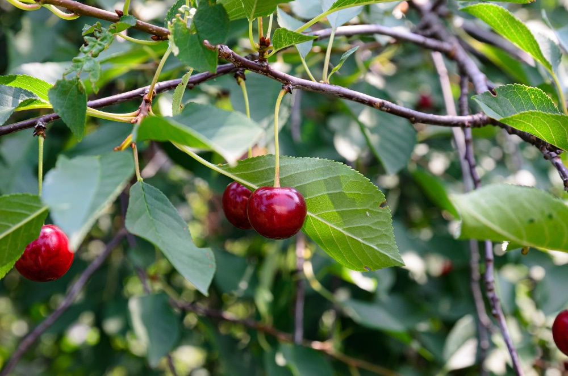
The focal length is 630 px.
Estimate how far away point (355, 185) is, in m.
0.221
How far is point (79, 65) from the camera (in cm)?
20.4
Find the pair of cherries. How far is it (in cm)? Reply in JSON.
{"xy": [265, 209], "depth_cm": 21.3}
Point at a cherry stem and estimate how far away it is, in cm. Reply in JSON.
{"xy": [276, 138], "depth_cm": 22.1}
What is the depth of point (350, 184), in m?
0.222
